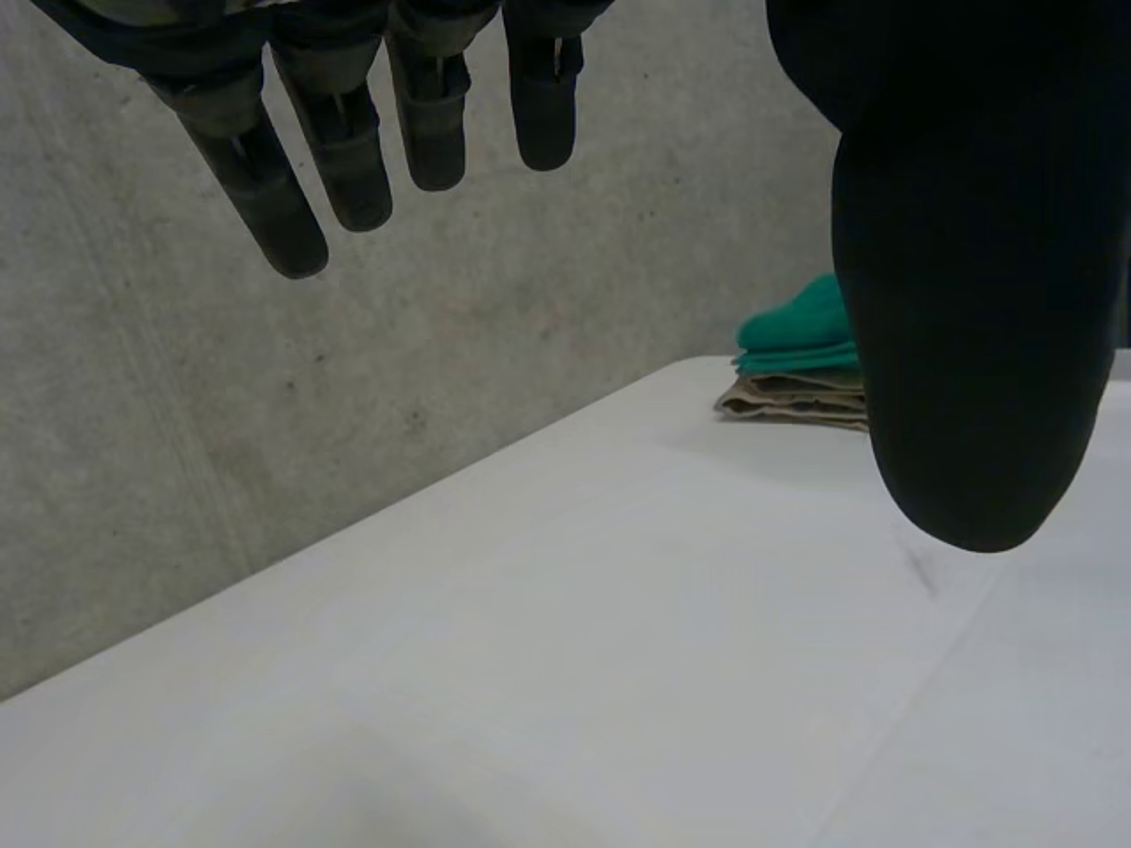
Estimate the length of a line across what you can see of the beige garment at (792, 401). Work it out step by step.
True size ≈ 4.4 cm
Edges: (791, 421), (795, 374)
Size in the image = √((795 − 791)² + (421 − 374)²) = 47 px
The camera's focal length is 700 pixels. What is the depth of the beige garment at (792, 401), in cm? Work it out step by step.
Distance = focal length × true size / size in the image = 700 × 4.4 / 47 = 65.5 cm
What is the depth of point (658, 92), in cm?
94.3
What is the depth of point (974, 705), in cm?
29.9
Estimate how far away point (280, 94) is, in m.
0.625
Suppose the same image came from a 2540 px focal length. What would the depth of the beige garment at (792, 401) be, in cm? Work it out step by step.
Distance = focal length × true size / size in the image = 2540 × 4.4 / 47 = 237.8 cm
